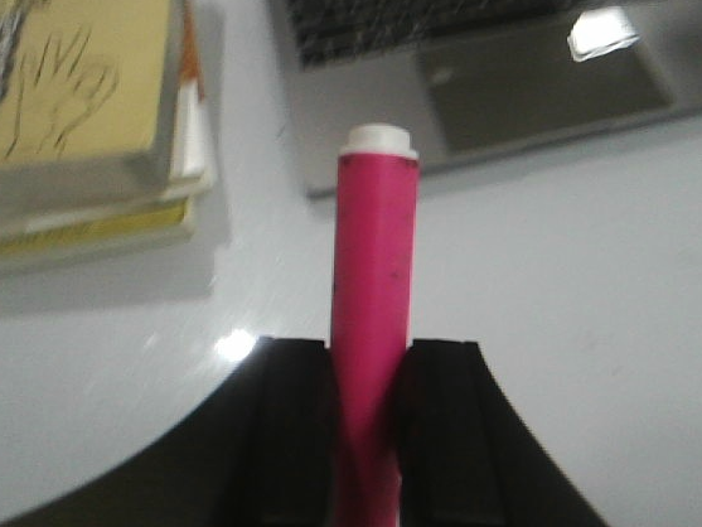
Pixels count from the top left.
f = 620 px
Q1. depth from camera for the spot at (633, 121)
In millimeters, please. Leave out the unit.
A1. 360

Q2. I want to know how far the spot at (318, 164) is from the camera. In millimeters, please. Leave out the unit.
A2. 353

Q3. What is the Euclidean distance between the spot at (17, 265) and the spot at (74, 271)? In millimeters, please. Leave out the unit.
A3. 29

